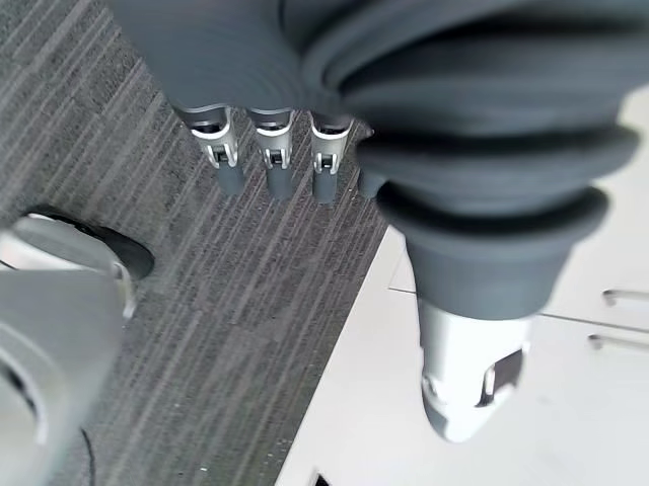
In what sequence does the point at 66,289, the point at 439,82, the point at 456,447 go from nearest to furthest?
the point at 439,82 < the point at 66,289 < the point at 456,447

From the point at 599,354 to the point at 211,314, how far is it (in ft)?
1.935

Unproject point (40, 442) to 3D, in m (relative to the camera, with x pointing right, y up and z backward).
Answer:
(-0.146, -0.091, -0.157)

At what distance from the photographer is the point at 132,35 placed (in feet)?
0.207

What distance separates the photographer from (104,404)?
0.522 meters

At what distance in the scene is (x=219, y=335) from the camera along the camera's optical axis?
1.998ft

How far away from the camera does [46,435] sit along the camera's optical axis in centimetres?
16.0

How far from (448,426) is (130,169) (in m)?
0.607

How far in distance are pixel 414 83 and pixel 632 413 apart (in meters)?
0.444

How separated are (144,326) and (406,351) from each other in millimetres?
469

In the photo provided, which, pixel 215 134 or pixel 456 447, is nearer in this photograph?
pixel 215 134

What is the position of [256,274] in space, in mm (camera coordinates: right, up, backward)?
(-149, -25, -641)

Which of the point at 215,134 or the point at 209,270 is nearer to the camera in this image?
the point at 215,134

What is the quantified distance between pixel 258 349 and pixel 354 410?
0.228m

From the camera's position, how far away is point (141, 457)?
21.72 inches

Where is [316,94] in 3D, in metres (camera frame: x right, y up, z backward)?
(-0.003, 0.037, -0.069)

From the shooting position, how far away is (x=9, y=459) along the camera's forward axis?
0.472ft

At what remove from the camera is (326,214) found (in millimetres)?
716

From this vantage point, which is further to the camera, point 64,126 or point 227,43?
point 64,126

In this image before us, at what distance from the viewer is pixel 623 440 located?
0.313 metres

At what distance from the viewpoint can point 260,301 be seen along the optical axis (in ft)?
2.122

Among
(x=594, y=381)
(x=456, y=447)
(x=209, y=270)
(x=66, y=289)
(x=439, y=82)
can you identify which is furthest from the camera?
(x=209, y=270)

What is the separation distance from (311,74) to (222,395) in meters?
0.664
